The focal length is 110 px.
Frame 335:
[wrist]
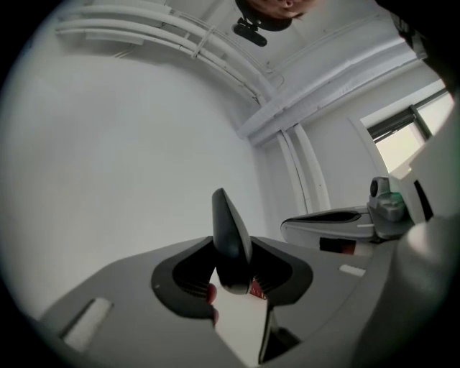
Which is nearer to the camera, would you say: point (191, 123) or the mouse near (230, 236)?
the mouse near (230, 236)

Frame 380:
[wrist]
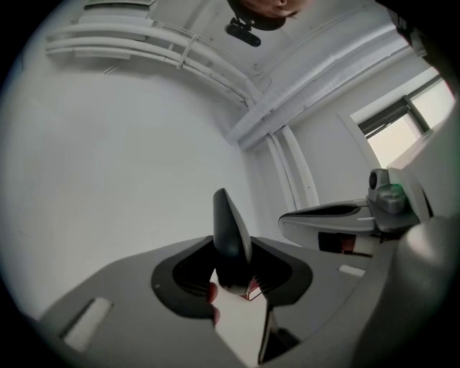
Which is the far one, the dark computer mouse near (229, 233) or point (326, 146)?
point (326, 146)

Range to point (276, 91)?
65.7 centimeters

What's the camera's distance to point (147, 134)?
61.1 centimeters

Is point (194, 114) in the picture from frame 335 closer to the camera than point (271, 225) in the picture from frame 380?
yes

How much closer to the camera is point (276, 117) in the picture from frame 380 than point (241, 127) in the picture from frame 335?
15.1 centimeters

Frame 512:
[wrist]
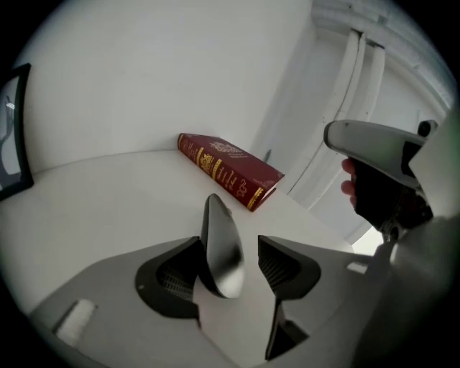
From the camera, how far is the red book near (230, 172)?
19.5 centimeters

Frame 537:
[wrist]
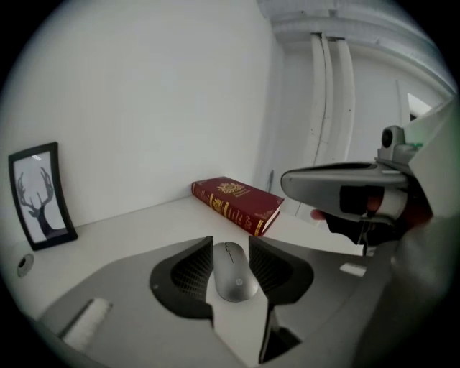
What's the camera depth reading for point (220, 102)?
34.1 centimeters

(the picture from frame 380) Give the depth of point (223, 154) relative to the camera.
101.1 centimeters

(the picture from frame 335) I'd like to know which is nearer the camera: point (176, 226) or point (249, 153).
point (176, 226)

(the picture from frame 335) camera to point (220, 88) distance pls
122.7 centimeters

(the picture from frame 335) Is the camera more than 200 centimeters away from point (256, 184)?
no

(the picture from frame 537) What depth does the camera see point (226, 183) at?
40.2 centimeters

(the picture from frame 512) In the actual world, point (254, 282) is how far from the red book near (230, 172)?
16.6 centimeters

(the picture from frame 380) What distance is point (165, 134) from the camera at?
70.6 centimeters

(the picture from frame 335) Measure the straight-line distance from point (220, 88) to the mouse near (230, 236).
179.5 centimeters

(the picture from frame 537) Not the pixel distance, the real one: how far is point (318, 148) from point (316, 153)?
3.8 centimeters

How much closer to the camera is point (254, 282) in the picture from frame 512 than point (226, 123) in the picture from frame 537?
30.2 centimeters

